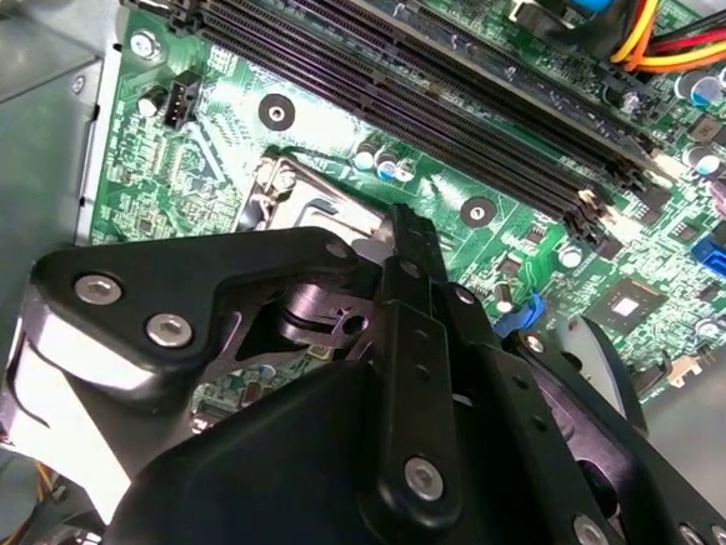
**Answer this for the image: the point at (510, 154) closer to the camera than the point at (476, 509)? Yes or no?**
no

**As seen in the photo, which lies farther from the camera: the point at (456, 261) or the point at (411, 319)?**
the point at (456, 261)

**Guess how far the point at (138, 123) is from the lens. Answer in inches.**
6.5 inches

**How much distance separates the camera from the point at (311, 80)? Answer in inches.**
5.7 inches

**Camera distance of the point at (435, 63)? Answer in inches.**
5.5 inches

